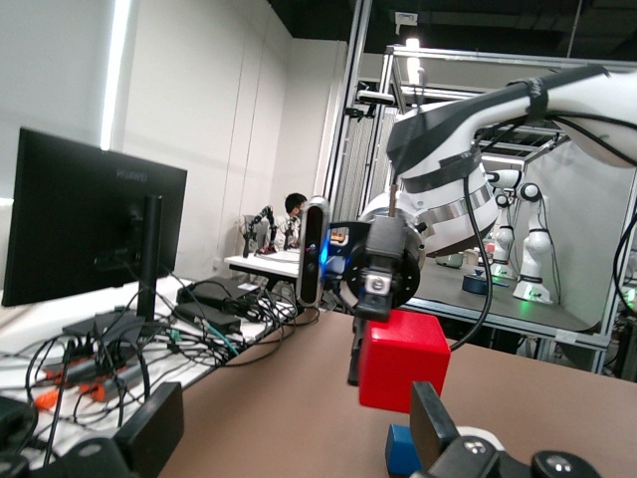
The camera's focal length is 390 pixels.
I need to know if the spot at x=441, y=420 is closer than 30 cm to the camera. Return a boolean.
Answer: True
Depth check: is the dark monitor at x=91, y=224 in front of the spot at x=121, y=108 from the camera's point of view? Return a boolean.
Answer: True
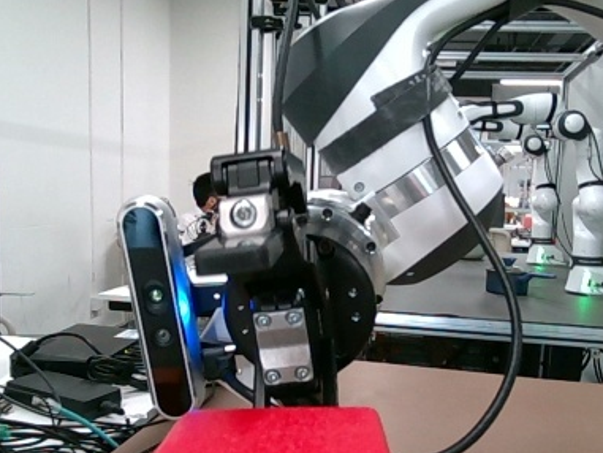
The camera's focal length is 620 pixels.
I need to know if the spot at x=394, y=157 is closer than 30 cm to the camera. Return a boolean.
Answer: False
Depth check: is the spot at x=429, y=447 in front of the spot at x=331, y=306 from the camera's point of view? Return a boolean.
Answer: False
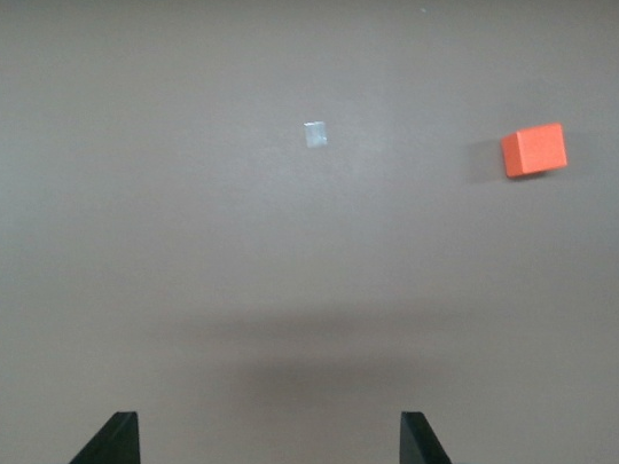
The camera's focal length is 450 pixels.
I need to know if the orange-red cube at x=533, y=150 is closer than 30 cm to the camera. Return a boolean.
Answer: False
